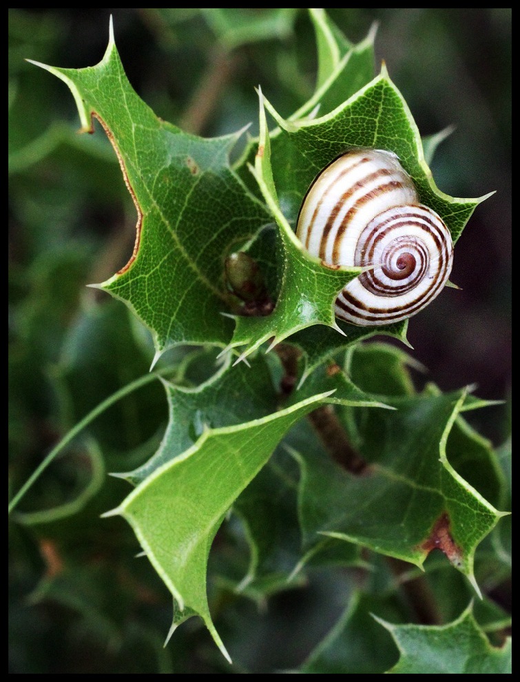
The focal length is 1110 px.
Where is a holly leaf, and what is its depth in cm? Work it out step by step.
Location: (167, 209)
Edges: (112, 33), (217, 344)
Size in the image = √((217 - 112)² + (344 - 33)²) = 328 px
True size ≈ 3.6 cm
Depth = focal length · true size / size in the image = 1110 · 3.6 / 328 = 12.2 cm
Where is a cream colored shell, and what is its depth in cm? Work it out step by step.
Location: (376, 238)
Edges: (337, 159), (414, 313)
Size in the image = √((414 - 337)² + (313 - 159)²) = 172 px
True size ≈ 1.8 cm
Depth = focal length · true size / size in the image = 1110 · 1.8 / 172 = 11.6 cm
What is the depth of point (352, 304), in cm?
11.5
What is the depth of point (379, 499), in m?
0.138
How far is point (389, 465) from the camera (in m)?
0.141
